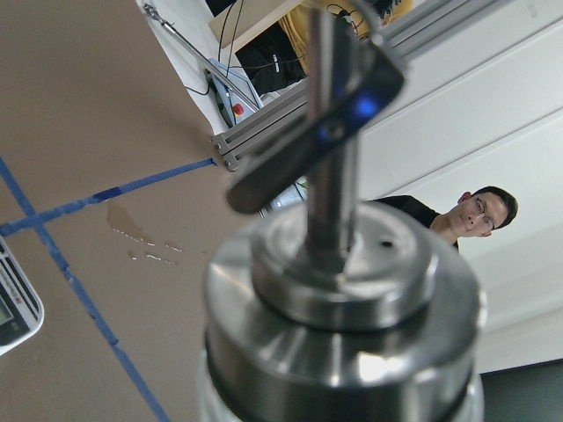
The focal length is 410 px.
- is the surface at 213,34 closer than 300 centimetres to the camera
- yes
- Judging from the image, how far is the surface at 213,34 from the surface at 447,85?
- ~158.6 centimetres
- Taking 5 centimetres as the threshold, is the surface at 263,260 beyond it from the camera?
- yes
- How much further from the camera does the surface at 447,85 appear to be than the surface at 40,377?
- ~204.9 centimetres
